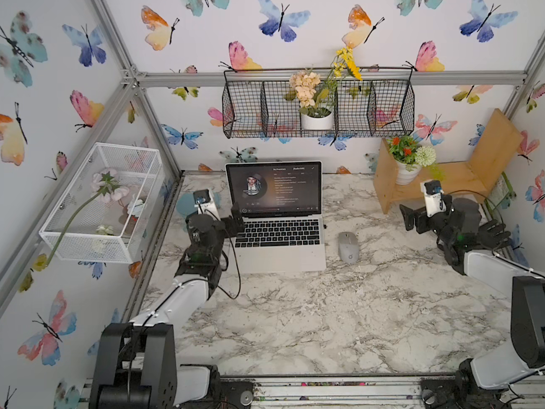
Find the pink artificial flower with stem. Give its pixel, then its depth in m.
(105, 184), 0.729 m
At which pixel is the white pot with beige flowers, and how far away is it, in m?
(315, 109), 0.907 m
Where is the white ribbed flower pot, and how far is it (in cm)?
(404, 175), 105.0 cm
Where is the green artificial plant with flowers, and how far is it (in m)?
(404, 150), 0.974 m
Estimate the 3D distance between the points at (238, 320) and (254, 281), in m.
0.122
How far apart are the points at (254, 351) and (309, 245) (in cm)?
34.8
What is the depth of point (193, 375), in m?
0.595
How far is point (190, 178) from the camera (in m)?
1.223
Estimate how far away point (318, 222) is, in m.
1.079
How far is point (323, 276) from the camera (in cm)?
96.1
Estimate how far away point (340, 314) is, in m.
0.888
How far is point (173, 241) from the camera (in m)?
1.042
